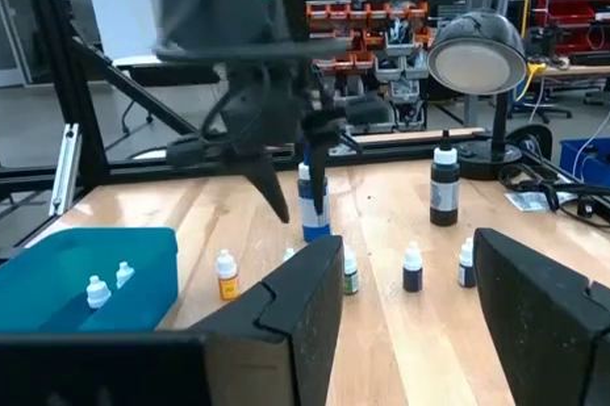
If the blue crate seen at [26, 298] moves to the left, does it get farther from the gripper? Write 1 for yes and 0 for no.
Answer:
1
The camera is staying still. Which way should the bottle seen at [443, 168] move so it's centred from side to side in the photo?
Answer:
left
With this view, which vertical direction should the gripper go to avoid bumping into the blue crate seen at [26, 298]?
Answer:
up
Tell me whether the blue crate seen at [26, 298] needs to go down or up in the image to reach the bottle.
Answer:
up
